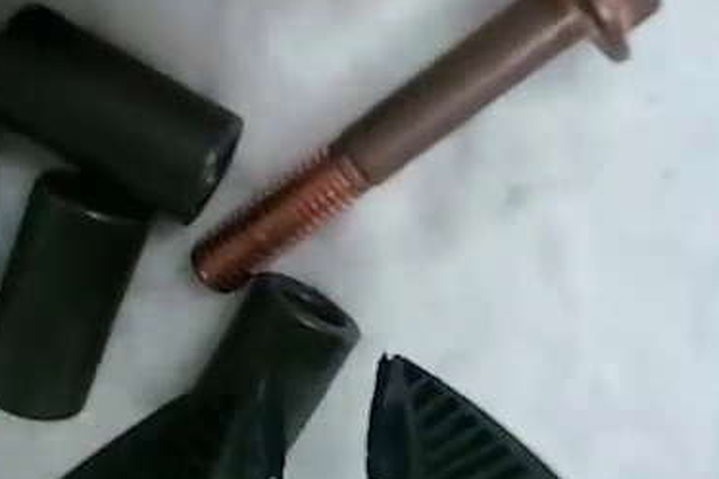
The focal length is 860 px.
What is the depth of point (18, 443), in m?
0.146
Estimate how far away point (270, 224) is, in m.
0.132
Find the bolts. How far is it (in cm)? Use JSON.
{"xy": [468, 97], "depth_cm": 12.3}
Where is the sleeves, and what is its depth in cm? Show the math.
Pixel: (110, 108)
Endpoints: (76, 164), (136, 59)
Apparent size = sqrt((136 - 76)**2 + (164 - 59)**2) = 121 px
Real size ~ 1.7 cm
Depth = focal length * real size / apparent size = 860 * 1.7 / 121 = 12.1 cm
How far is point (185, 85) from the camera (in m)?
0.126
